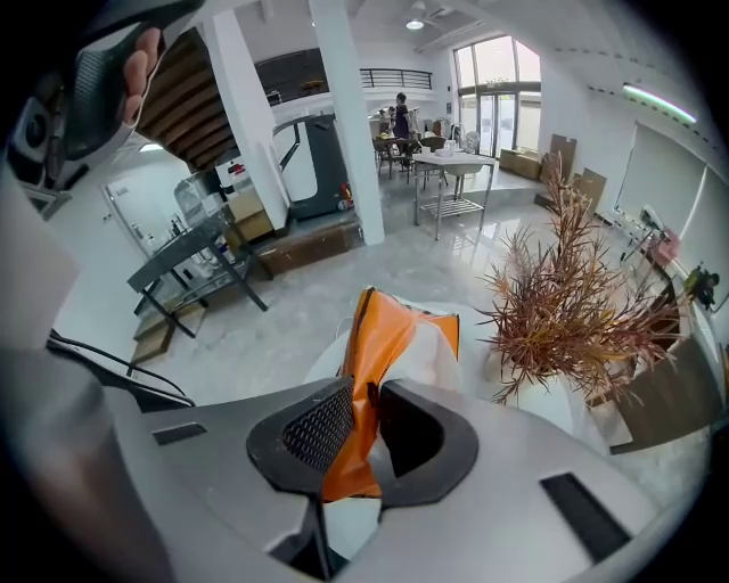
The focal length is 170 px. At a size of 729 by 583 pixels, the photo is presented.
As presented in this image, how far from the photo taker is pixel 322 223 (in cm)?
166.8

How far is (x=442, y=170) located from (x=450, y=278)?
910 mm

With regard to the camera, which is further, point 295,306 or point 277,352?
point 295,306

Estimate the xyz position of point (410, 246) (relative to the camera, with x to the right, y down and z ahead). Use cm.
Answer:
(45.0, -47.7, 163.7)

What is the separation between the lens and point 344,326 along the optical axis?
1.168m

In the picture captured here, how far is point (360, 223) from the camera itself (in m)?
1.587

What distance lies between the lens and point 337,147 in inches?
53.87

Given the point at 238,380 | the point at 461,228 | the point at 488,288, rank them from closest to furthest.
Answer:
1. the point at 238,380
2. the point at 488,288
3. the point at 461,228

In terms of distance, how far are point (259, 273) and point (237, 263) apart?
1.517ft

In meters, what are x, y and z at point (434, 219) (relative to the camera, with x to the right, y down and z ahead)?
(0.840, -0.916, 1.901)

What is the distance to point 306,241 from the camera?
1546 millimetres

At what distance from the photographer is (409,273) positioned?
1401 millimetres

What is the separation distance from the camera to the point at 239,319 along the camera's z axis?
4.480 feet

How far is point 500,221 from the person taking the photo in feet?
5.814

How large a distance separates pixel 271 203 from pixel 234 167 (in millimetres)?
863

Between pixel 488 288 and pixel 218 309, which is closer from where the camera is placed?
pixel 488 288

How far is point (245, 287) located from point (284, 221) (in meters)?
0.880
